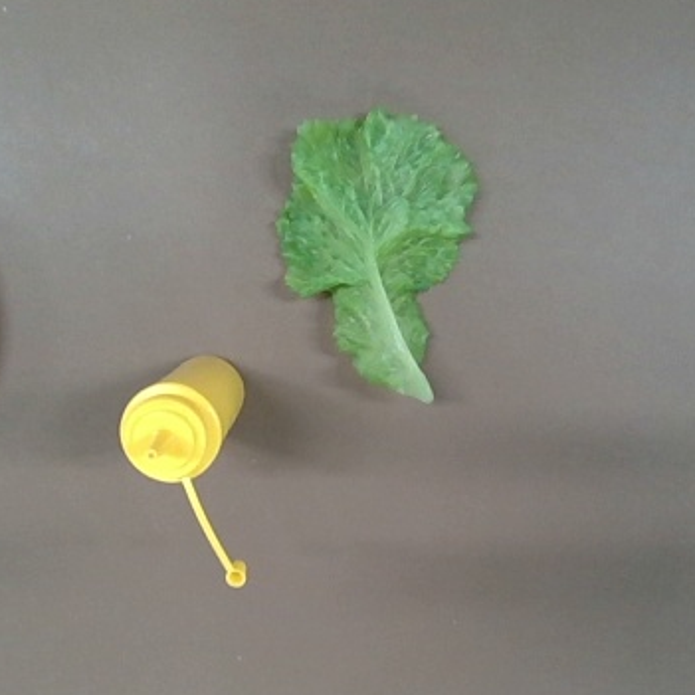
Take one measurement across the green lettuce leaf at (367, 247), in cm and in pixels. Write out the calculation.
Actual span ≈ 14.0 cm
Opposite edges: (344, 352), (397, 116)
Apparent span = √((397 − 344)² + (352 − 116)²) = 242 px
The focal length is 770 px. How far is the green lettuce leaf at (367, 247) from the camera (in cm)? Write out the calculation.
Distance from the camera = focal length × actual span ÷ apparent span = 770 × 14.0 ÷ 242 = 44.5 cm
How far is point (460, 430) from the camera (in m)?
0.499
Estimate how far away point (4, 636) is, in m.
0.540
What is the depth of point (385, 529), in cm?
51.7
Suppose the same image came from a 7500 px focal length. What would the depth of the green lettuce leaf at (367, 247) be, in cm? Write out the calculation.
Distance from the camera = focal length × actual span ÷ apparent span = 7500 × 14.0 ÷ 242 = 433.9 cm
